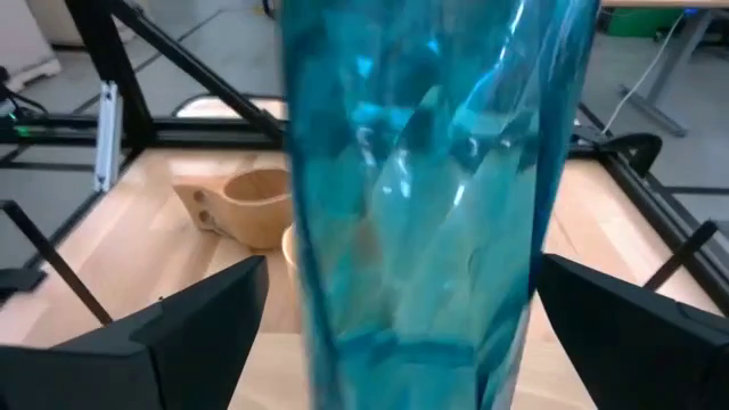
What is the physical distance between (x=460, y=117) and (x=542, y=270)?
0.186 feet

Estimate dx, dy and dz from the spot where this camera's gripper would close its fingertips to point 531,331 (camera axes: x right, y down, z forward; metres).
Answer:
(0.147, 0.102, 0.241)

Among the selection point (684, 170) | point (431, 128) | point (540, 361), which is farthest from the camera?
point (684, 170)

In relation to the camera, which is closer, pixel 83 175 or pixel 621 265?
pixel 621 265

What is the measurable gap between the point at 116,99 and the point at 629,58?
4124mm

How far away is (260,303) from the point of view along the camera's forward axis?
10.0cm

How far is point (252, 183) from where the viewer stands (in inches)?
16.89

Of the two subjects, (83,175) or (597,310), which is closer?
(597,310)

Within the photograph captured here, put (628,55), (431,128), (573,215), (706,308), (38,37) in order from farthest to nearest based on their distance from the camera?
(628,55) > (38,37) > (573,215) > (706,308) > (431,128)

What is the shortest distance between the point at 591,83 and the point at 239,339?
3494mm

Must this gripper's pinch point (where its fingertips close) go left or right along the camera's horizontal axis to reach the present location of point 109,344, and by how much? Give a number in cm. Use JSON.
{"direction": "left", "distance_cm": 5.1}

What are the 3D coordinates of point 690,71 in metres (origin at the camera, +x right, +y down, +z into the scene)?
(2.778, -1.160, 3.132)

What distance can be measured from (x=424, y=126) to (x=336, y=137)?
0.018 m

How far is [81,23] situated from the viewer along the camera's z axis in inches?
18.12

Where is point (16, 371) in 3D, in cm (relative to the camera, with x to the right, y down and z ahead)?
(-3.7, 1.7, 3.9)

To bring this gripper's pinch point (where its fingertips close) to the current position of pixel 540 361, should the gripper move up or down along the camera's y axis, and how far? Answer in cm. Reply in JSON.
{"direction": "down", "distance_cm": 10.1}

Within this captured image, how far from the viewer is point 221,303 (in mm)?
79

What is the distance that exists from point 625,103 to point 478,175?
3.255 m

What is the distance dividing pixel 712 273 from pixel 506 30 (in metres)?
0.470

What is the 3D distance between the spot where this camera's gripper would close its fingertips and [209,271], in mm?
345

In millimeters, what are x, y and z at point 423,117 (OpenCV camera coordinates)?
(11, -17, 71)

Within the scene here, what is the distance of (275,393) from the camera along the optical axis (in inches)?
10.26

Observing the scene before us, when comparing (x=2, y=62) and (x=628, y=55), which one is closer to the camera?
(x=2, y=62)

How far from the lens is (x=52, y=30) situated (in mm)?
3089

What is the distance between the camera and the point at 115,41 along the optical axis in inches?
18.98

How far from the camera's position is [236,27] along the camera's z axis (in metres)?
3.672

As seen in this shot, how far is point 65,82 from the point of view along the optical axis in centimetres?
275.6
